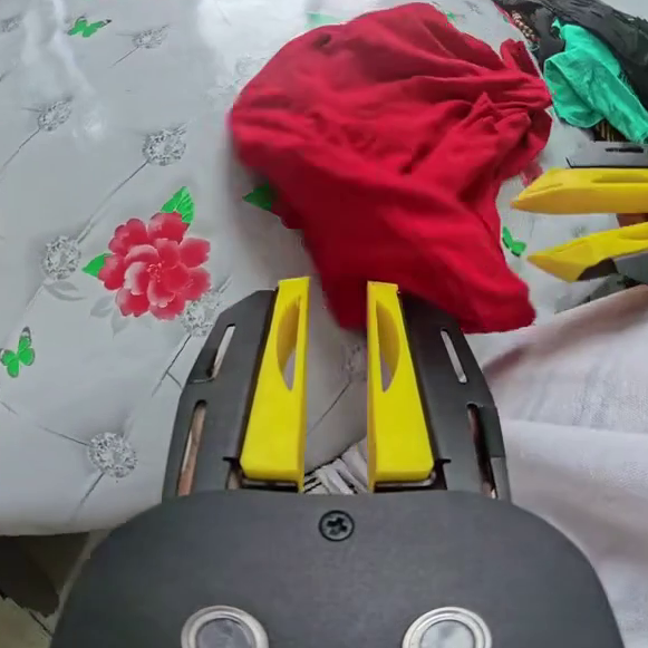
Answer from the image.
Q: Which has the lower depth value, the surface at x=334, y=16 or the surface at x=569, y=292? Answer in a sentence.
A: The surface at x=334, y=16 is the nearer one.
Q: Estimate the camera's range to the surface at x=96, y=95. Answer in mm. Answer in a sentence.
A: Its depth is about 167 mm.
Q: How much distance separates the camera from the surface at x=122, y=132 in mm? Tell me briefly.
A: Approximately 176 mm.
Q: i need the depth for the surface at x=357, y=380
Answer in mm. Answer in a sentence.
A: It's 216 mm away.
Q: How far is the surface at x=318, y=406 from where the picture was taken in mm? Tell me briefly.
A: 208 mm or so.
